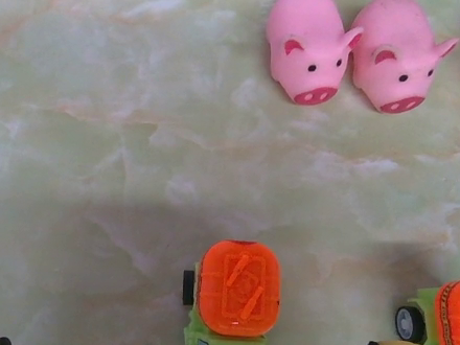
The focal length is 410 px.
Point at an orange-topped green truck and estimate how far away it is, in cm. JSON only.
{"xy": [231, 290], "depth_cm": 12.4}
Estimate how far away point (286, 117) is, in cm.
17.7
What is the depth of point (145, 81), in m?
0.18
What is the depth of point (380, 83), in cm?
16.3
